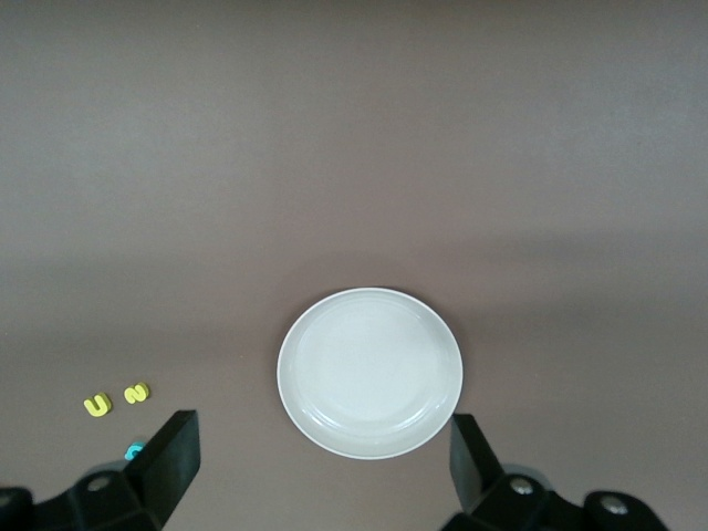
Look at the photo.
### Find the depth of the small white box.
I don't see any small white box in this image.

### Find a beige plate and give the pixel.
(370, 371)

